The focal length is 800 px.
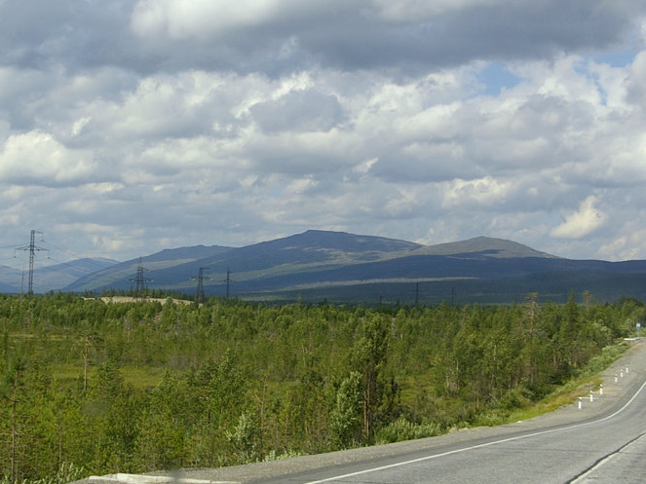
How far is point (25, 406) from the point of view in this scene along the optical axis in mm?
55501

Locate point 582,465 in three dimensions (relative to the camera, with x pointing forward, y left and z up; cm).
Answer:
(1912, -583, -509)

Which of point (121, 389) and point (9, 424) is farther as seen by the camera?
point (121, 389)

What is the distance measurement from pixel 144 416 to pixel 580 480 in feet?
186

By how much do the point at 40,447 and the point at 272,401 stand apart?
27.0m

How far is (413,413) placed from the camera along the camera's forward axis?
7632cm

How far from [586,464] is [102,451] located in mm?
48886

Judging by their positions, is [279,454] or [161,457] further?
[161,457]

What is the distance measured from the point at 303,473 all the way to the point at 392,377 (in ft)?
177

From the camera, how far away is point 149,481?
14.0 m

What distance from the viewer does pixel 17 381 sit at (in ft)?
165

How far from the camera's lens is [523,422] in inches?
1833

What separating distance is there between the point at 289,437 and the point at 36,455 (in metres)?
27.4

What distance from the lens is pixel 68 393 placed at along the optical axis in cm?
6307

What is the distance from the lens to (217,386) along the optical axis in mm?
78710

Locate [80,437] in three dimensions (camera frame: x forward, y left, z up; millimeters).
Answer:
(59699, 18410, -14879)

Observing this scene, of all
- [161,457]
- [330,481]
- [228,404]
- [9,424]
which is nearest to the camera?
[330,481]

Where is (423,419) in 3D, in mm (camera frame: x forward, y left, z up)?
(61285, -7328, -13200)

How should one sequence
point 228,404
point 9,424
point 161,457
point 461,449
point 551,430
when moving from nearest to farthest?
point 461,449 < point 551,430 < point 9,424 < point 161,457 < point 228,404

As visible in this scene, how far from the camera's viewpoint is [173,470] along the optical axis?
16026 mm

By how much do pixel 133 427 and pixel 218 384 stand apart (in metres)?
15.4

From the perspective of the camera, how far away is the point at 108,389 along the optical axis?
67.9m
